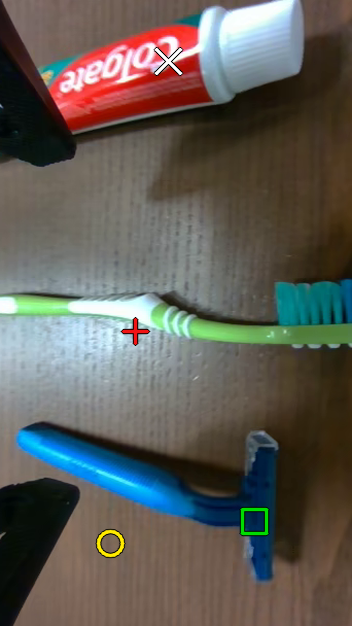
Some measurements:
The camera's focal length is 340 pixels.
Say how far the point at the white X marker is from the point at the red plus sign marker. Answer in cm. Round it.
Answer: 8 centimetres
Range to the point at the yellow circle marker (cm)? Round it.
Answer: 14 centimetres
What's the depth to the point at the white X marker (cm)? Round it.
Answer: 9 centimetres
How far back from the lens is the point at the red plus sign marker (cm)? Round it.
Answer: 13 centimetres
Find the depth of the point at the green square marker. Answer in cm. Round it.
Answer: 10 centimetres
